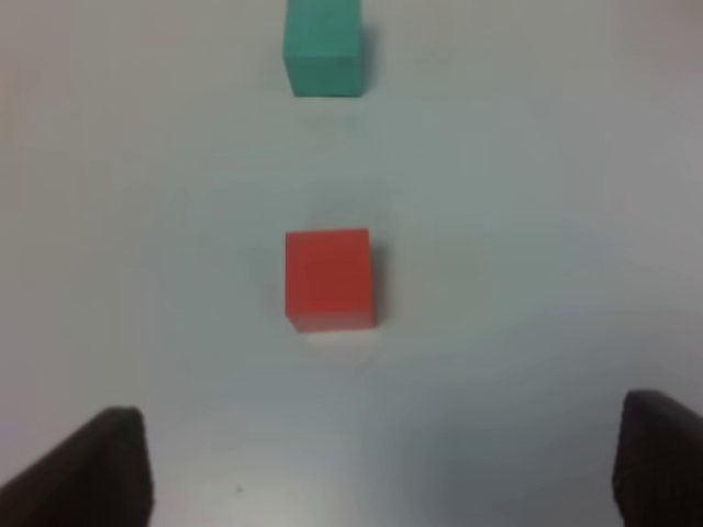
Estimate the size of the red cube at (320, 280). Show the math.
Real size ≈ 4.0 cm
Endpoints: (284, 283), (373, 278)
Apparent size = √((373 − 284)² + (283 − 278)²) = 89 px
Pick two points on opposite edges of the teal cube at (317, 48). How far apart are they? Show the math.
Real size ≈ 4.3 cm
Endpoints: (282, 48), (364, 48)
Apparent size = 364 − 282 = 82 px
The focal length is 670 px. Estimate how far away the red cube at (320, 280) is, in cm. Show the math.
Depth = focal length × real size / apparent size = 670 × 4.0 / 89 = 30.1 cm
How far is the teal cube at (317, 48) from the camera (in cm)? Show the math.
Depth = focal length × real size / apparent size = 670 × 4.3 / 82 = 35.1 cm
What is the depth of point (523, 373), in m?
0.32
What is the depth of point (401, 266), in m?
0.35
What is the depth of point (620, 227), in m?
0.35
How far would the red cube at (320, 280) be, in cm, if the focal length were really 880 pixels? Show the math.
Depth = focal length × real size / apparent size = 880 × 4.0 / 89 = 39.6 cm
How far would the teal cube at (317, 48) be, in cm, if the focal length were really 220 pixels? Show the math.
Depth = focal length × real size / apparent size = 220 × 4.3 / 82 = 11.5 cm
